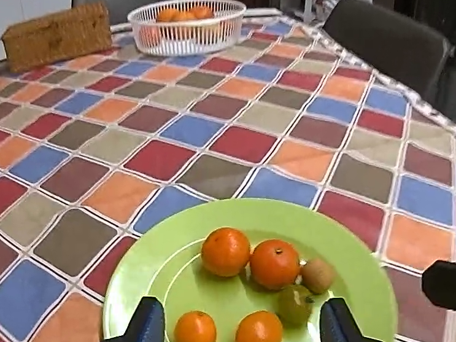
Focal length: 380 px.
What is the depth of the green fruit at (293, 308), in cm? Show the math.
Real size: about 2.9 cm
Edges: (292, 325), (296, 285)
Size in pixels = sqrt((296 - 292)^2 + (325 - 285)^2) = 40 px
Distance from the camera = focal length * real size / size in pixels = 380 * 2.9 / 40 = 27.6 cm
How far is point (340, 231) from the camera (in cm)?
32.6
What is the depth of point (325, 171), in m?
0.424
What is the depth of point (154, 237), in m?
0.321
